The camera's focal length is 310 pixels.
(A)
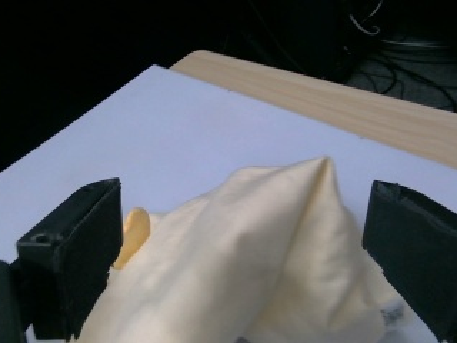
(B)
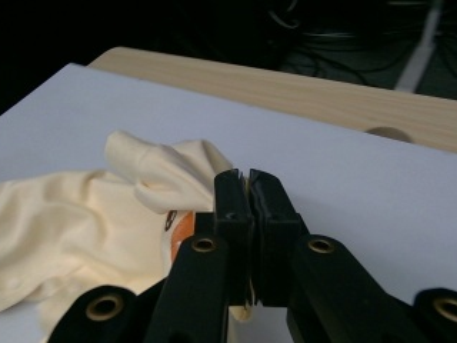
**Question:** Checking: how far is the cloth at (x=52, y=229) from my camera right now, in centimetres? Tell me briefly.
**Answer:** Estimated at 24.2 cm.

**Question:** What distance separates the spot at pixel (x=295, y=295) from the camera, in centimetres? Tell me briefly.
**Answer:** I'd estimate 7.4 cm.

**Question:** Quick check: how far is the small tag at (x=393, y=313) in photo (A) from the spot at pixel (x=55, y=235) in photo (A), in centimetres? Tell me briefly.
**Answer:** Looks like 22.5 cm.

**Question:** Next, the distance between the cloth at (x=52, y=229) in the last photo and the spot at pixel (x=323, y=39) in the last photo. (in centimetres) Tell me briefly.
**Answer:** ~175.5 cm

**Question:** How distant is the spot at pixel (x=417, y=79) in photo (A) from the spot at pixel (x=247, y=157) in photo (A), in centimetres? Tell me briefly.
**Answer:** Roughly 139.0 cm.

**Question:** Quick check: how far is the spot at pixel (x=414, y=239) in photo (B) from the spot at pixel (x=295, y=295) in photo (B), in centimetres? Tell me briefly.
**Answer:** They're about 20.1 cm apart.

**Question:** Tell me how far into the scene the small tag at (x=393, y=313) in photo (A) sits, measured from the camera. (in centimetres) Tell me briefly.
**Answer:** The depth is 21.2 cm.

